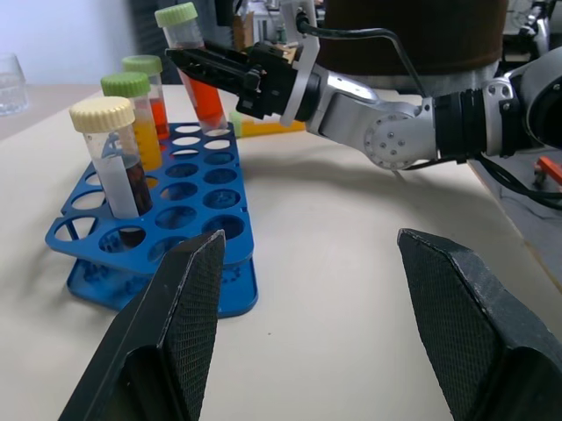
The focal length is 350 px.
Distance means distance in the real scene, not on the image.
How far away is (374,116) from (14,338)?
0.326 meters

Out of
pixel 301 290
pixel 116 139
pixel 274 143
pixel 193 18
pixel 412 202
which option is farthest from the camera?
pixel 274 143

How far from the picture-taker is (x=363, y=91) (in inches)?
13.10

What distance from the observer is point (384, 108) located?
0.323 m

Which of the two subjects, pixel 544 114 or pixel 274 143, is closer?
pixel 544 114

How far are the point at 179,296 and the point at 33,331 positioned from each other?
8.38 inches

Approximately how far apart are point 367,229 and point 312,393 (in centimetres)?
15.4

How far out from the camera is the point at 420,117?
31.2 centimetres

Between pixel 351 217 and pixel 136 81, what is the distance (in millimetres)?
209

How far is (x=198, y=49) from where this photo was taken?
0.965ft

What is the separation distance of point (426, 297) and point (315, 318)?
14.6 cm

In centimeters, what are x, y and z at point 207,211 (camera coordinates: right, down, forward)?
(-5.2, 0.0, 24.5)

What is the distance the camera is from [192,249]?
0.084 m

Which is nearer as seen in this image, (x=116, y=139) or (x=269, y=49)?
(x=116, y=139)

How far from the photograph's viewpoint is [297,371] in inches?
7.60

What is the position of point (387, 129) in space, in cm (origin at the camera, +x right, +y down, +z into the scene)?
(9.9, -7.8, 32.4)

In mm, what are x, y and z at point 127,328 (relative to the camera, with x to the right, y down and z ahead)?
(-28, 21, 63)

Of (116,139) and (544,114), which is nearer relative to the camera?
(116,139)

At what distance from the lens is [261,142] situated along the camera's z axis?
45.3cm

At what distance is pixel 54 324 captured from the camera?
0.731 ft

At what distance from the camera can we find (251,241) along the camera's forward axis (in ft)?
0.712

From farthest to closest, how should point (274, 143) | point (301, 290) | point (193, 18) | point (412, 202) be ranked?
point (274, 143)
point (412, 202)
point (193, 18)
point (301, 290)

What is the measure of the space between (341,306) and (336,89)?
0.661 feet
